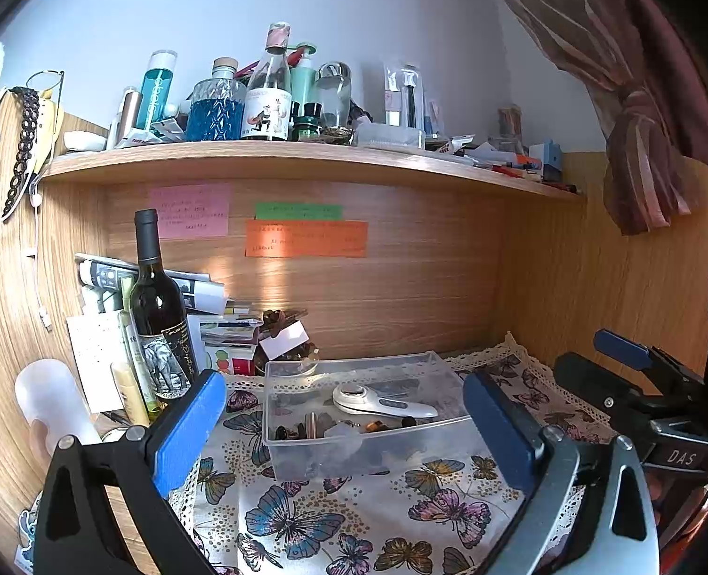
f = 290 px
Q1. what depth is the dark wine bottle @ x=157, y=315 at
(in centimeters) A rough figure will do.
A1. ~26 cm.

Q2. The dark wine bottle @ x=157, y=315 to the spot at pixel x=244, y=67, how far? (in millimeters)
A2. ~432 mm.

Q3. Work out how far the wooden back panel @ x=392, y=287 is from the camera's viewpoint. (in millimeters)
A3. ~536 mm.

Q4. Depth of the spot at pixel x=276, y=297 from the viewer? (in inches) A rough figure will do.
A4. ~19 in.

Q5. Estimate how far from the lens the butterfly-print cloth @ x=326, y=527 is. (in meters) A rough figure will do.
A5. ~0.21 m.

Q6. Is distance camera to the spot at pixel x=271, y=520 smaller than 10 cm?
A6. Nope.

